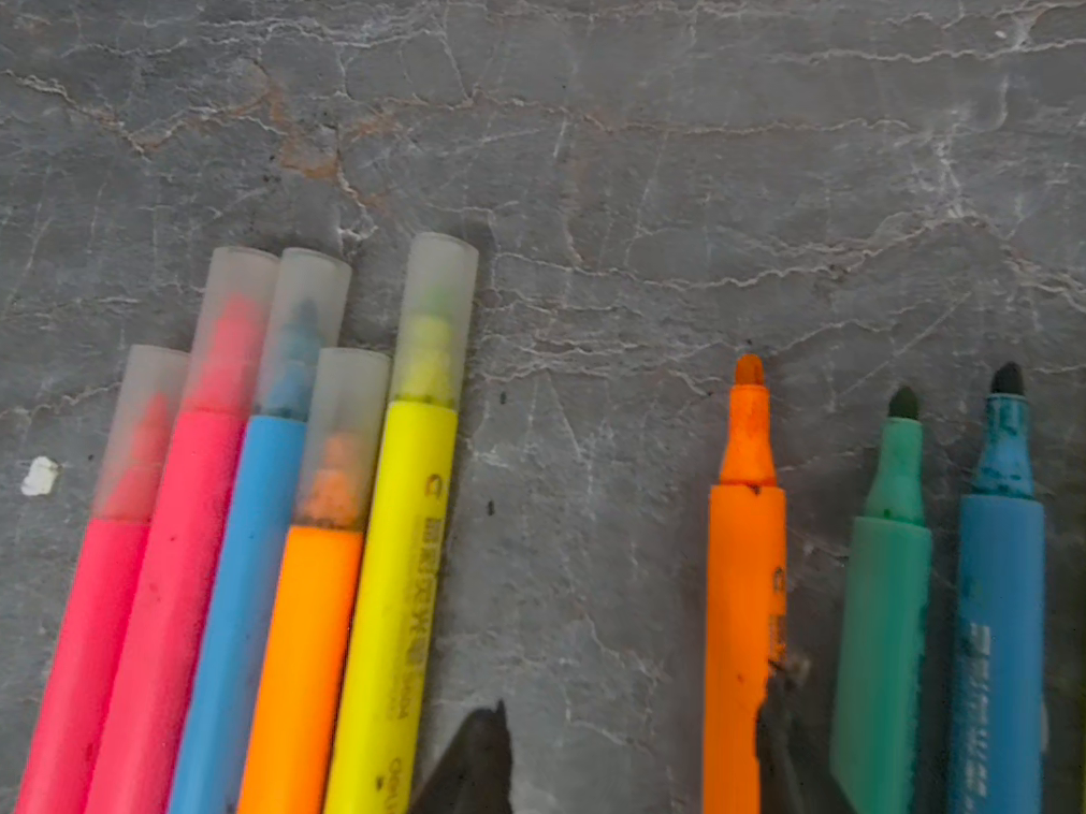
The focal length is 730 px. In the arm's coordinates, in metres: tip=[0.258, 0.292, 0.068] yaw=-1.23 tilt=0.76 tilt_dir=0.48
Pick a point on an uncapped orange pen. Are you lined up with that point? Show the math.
Uncapped orange pen: pixel (743, 567)
Spot straight below the gripper: (650, 682)
Offset right in the picture ≈ 0.019 m
Offset up in the picture ≈ 0.021 m
Picture right, in the arm's axes = (cos(yaw), sin(yaw)) = (cos(-1.23), sin(-1.23)) = (0.334, -0.942)
Picture up, in the arm's axes = (-sin(yaw), cos(yaw)) = (0.942, 0.334)
Move = offset right × picture right + offset up × picture up = 0.019 × (0.334, -0.942) + 0.021 × (0.942, 0.334) = (0.026, -0.011) m
Goal = tip + move = (0.258, 0.292) + (0.026, -0.011) = (0.284, 0.281) m
Distance to move = √(0.026² + (-0.011)²) = 0.028 m
Lined up (within 0.02 m)? 0.028 ≥ 0.02, so no
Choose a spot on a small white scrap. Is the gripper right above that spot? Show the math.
Small white scrap: pixel (40, 476)
Spot straight below the gripper: (650, 682)
Offset right in the picture ≈ -0.143 m
Offset up in the picture ≈ 0.040 m
Picture right, in the arm's axes = (cos(yaw), sin(yaw)) = (cos(-1.23), sin(-1.23)) = (0.334, -0.942)
Picture up, in the arm's axes = (-sin(yaw), cos(yaw)) = (0.942, 0.334)
Move = offset right × picture right + offset up × picture up = -0.143 × (0.334, -0.942) + 0.040 × (0.942, 0.334) = (-0.010, 0.148) m
Goal = tip + move = (0.258, 0.292) + (-0.010, 0.148) = (0.248, 0.440) m
Distance to move = √((-0.010)² + 0.148²) = 0.148 m
Lined up (within 0.02 m)? 0.148 ≥ 0.02, so no
